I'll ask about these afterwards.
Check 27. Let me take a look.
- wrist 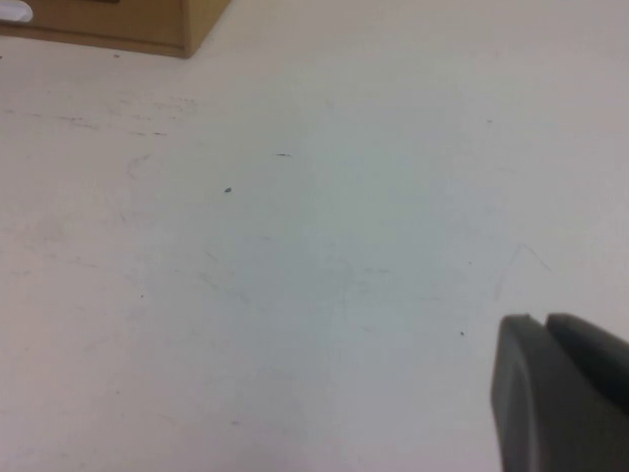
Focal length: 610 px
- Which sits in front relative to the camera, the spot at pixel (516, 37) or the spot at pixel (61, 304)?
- The spot at pixel (61, 304), I think.
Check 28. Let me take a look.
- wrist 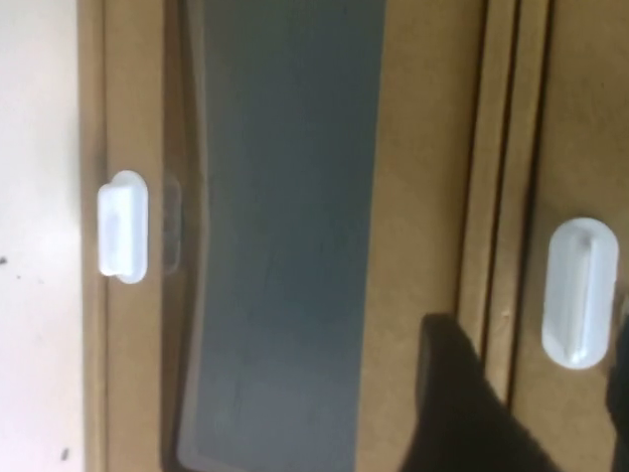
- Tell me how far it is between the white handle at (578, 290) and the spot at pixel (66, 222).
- ~17.5 centimetres
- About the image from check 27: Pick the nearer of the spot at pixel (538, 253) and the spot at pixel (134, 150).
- The spot at pixel (538, 253) is closer.
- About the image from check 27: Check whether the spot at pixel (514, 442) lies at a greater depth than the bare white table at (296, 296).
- no
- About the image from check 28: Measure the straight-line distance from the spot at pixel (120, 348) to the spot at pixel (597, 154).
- About 17.4 centimetres, straight-line.
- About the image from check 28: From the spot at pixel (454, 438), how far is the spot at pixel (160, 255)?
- approx 16.2 centimetres
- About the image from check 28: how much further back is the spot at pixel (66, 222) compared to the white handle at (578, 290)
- The spot at pixel (66, 222) is farther by 7.5 centimetres.
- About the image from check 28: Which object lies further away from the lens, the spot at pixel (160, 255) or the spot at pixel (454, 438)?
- Looks like the spot at pixel (160, 255).
